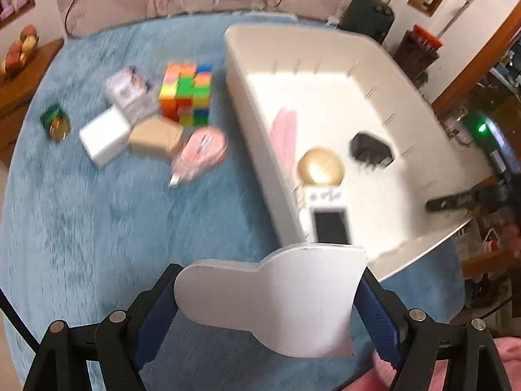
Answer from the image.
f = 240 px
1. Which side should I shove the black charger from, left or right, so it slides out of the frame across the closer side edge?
Left
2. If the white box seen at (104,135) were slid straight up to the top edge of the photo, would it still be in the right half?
No
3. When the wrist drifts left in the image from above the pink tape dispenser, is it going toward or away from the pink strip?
Away from
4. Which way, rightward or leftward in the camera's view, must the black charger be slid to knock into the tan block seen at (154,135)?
Leftward
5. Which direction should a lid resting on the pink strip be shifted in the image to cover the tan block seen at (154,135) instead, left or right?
Left
